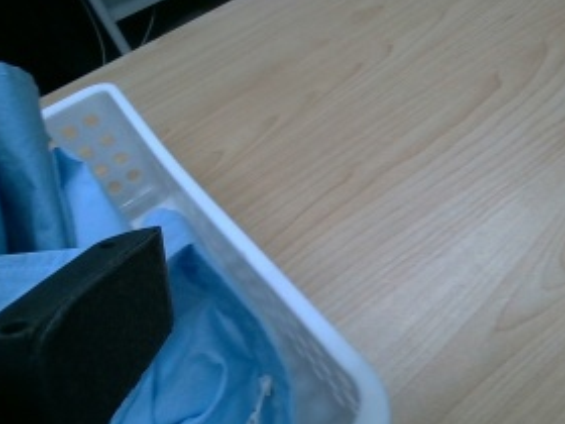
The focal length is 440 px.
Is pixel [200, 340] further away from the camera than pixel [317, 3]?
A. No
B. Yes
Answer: A
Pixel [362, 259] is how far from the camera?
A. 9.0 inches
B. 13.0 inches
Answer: A
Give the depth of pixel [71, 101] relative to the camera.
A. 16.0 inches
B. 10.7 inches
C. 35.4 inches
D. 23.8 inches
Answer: B
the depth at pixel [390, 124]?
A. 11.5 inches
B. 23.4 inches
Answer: A
